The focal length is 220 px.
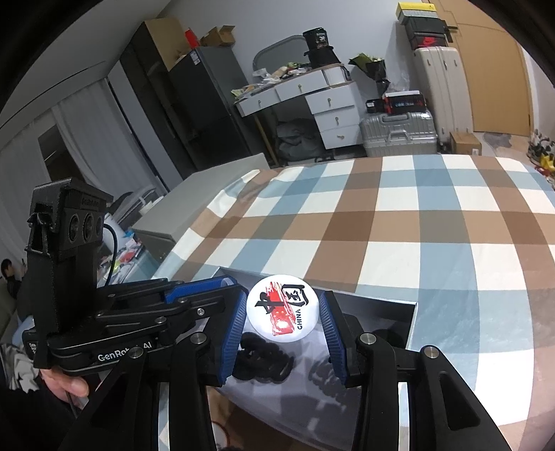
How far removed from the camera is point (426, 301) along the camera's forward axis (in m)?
0.153

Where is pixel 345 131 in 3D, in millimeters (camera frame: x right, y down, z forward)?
(490, -703, 1454)

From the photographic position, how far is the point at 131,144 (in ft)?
8.545

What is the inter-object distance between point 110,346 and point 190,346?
5.7 centimetres

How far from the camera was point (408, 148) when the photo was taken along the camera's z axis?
41.54 inches

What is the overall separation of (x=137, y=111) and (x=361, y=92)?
8.818ft

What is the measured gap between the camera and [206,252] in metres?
0.378

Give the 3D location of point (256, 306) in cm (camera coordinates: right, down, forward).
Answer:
(-1.2, 4.4, 11.4)

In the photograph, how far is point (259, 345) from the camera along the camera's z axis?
0.143m

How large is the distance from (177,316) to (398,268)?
20.2 centimetres

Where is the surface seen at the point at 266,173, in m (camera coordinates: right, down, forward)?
(-0.029, -0.133, 0.549)

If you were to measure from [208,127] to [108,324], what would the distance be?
217.7 cm

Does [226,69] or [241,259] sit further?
[226,69]

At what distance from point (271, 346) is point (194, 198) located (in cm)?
47.1

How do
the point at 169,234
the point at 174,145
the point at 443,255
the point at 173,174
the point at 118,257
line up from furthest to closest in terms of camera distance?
1. the point at 173,174
2. the point at 174,145
3. the point at 118,257
4. the point at 169,234
5. the point at 443,255

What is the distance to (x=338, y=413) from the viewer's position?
11.1 cm

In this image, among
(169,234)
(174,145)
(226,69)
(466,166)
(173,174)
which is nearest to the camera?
(466,166)

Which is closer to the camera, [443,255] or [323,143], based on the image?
[443,255]

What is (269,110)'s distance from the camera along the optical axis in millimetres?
1987

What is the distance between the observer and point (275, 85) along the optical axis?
1.415 meters

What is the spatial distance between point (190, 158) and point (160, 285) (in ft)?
8.657

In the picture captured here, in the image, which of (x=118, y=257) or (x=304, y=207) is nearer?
(x=304, y=207)

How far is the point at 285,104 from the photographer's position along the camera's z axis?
1890mm
